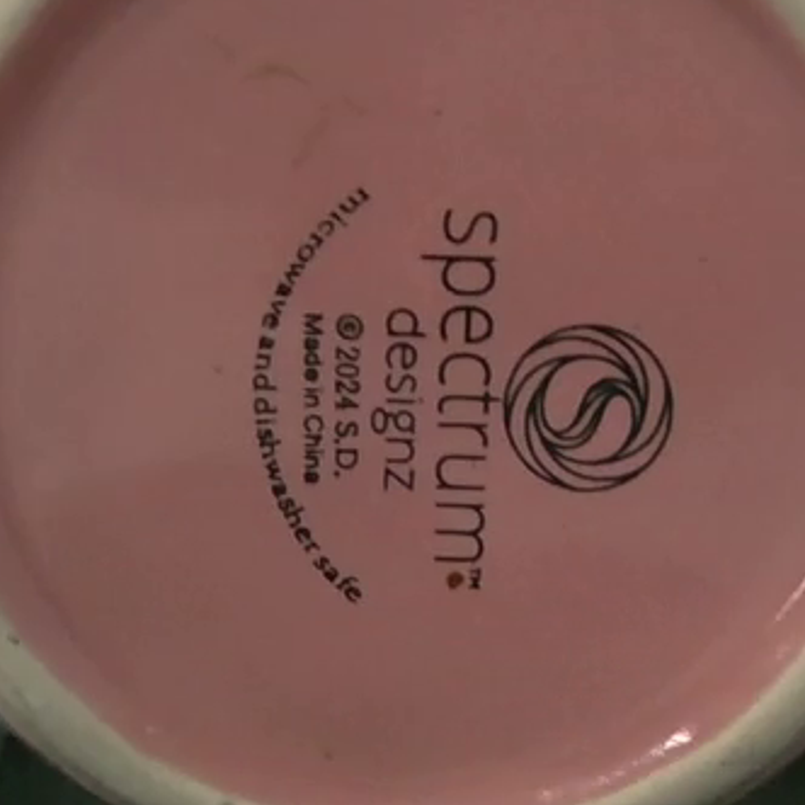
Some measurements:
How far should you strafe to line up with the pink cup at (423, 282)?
Right 0.2 cm

